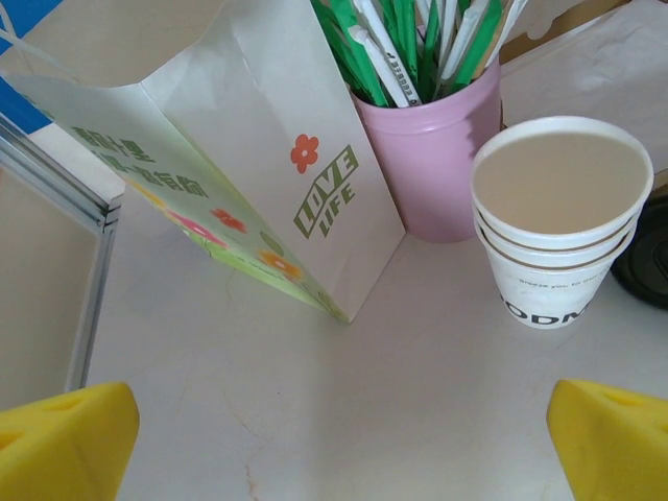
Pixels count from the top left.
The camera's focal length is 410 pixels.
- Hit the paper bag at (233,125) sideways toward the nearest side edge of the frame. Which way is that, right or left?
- Left
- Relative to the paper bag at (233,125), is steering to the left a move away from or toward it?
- Toward
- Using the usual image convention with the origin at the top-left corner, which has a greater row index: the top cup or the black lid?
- The black lid
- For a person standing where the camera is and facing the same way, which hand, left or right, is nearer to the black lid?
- Right
